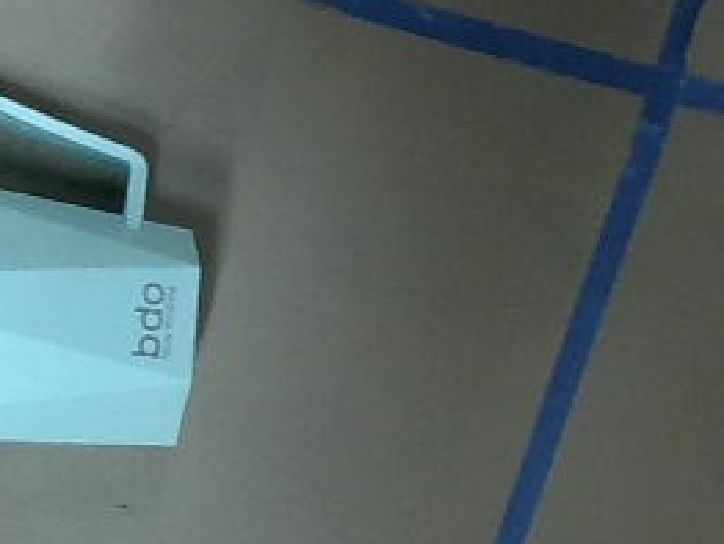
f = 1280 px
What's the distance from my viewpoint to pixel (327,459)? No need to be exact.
Roughly 17 inches
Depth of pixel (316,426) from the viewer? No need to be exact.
Roughly 17 inches
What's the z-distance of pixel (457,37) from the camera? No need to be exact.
Roughly 16 inches
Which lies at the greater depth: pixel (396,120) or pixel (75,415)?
Pixel (396,120)
